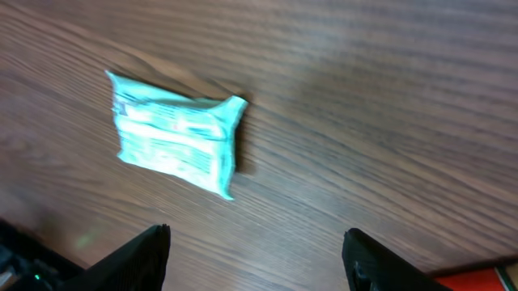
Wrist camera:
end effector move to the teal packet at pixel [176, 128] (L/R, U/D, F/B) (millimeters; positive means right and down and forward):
(-60, 0, 111)
